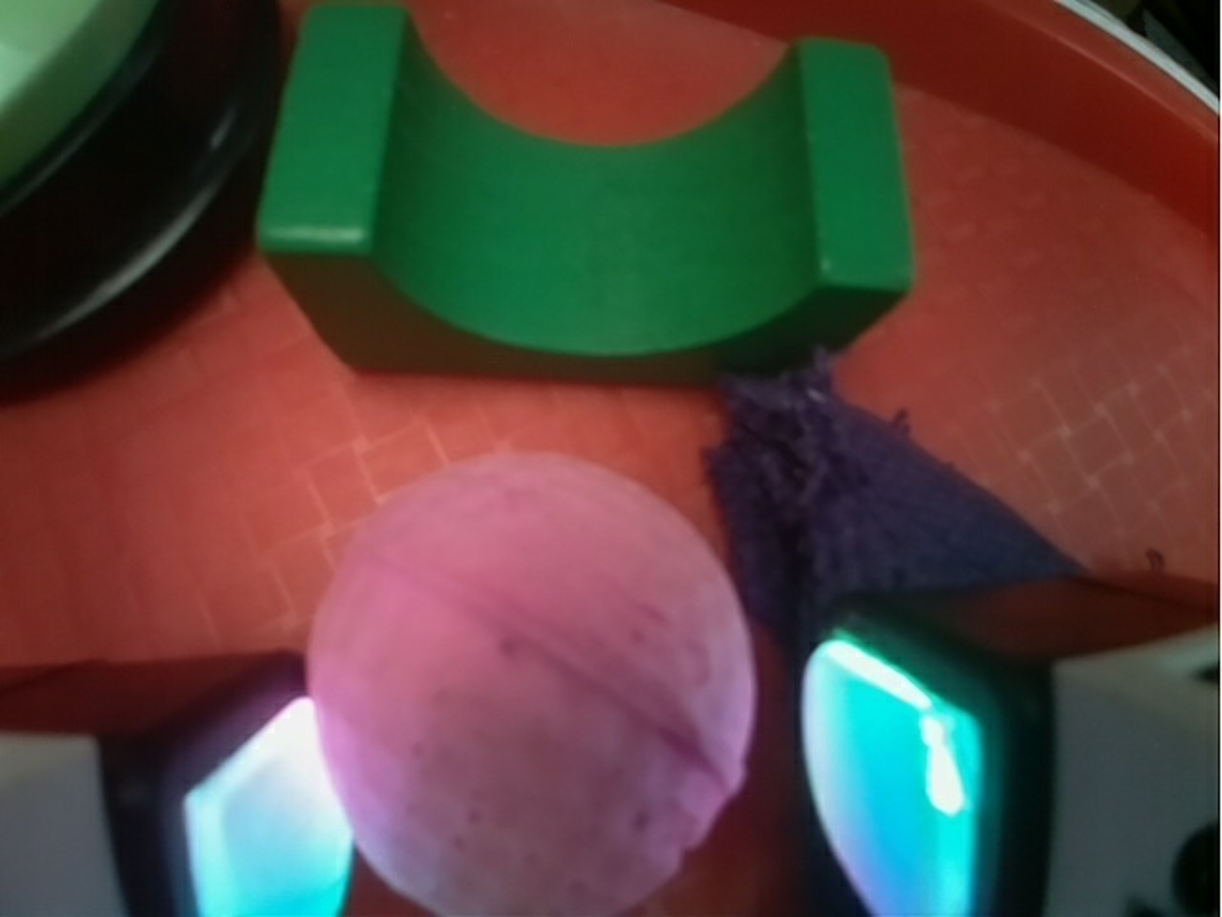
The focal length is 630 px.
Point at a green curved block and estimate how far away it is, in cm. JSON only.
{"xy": [592, 211], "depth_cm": 7.5}
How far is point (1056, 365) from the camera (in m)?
0.091
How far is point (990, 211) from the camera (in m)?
0.095
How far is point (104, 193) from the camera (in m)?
0.069
